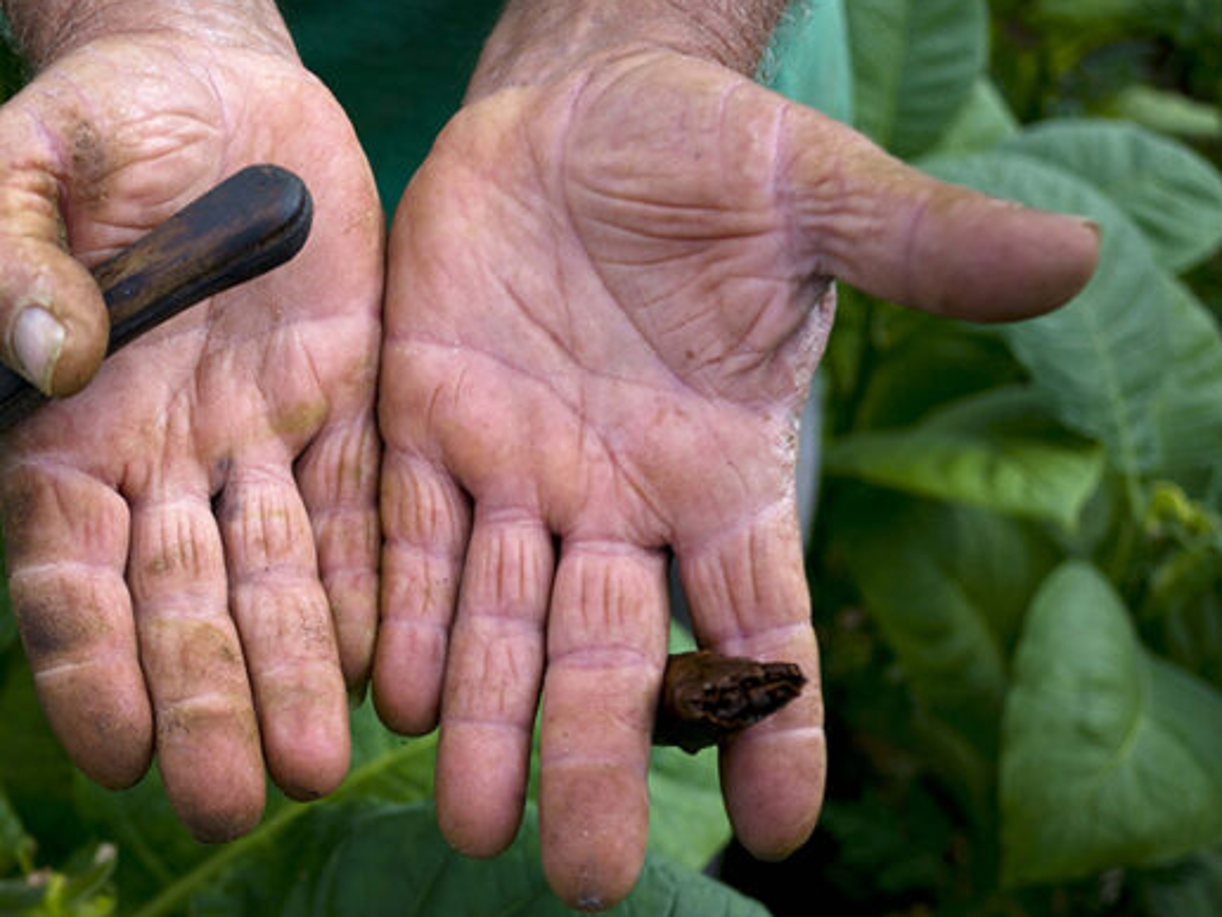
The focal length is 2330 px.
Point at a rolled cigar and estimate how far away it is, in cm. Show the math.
Location: (718, 697)
Edge pixels: (652, 719), (804, 674)
Size in pixels = √((804 - 652)² + (719 - 674)²) = 159 px
True size ≈ 3.7 cm
Depth = focal length · true size / size in pixels = 2330 · 3.7 / 159 = 54.2 cm
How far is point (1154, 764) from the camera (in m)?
0.75
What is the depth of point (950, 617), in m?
0.86
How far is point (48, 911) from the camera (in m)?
0.66
